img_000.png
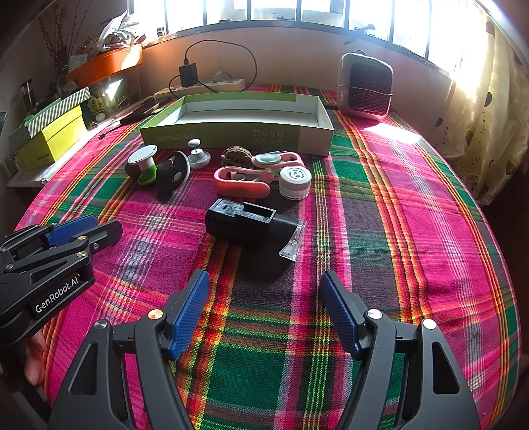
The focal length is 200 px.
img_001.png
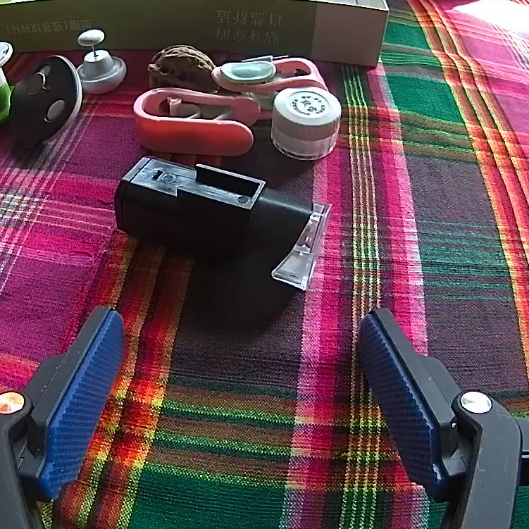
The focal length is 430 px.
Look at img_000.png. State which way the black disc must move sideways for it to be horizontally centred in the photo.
Right
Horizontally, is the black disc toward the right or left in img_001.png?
Left
